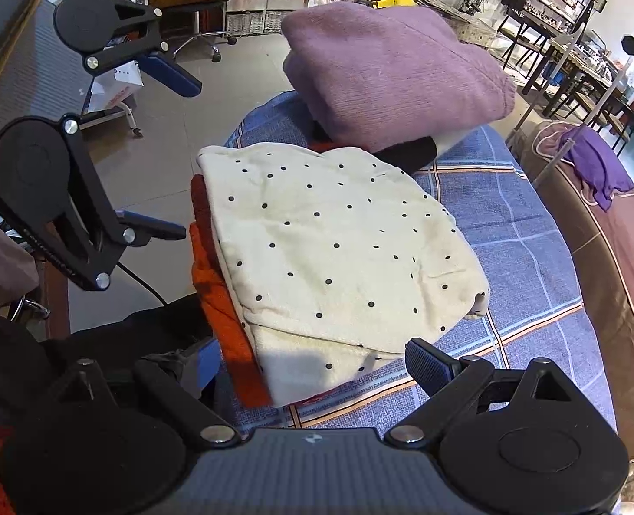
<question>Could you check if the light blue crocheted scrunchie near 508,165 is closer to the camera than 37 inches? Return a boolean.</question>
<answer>not in this picture</answer>
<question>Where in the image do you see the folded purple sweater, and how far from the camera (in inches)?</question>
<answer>393,69, 14 inches</answer>
